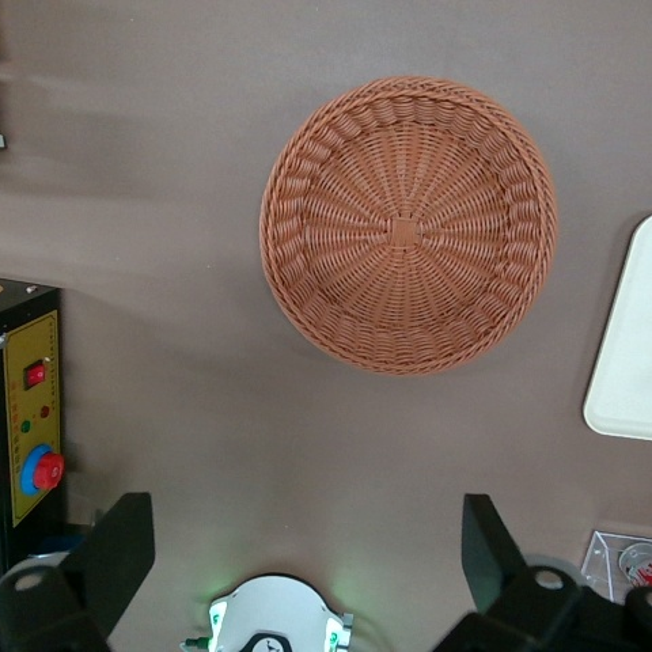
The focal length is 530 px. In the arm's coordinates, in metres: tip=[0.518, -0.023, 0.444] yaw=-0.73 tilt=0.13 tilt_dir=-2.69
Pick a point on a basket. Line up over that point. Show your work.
Basket: at (406, 223)
Where the gripper would land: (357, 270)
Offset right in the picture ~ 0.053 m
Offset up in the picture ~ 0.050 m
Picture right, in the arm's axes = (cos(yaw), sin(yaw)) = (cos(-0.73), sin(-0.73)) = (0.745, -0.667)
Picture up, in the arm's axes = (-sin(yaw), cos(yaw)) = (0.667, 0.745)
Move = offset right * picture right + offset up * picture up = 0.053 * (0.745, -0.667) + 0.050 * (0.667, 0.745) = (0.073, 0.002) m
New position = tip + move = (0.518, -0.023) + (0.073, 0.002) = (0.591, -0.021) m
Distance to move = sqrt(0.073**2 + 0.002**2) = 0.073 m
Lined up to begin with (within 0.02 m)? 0.073 >= 0.02, so no
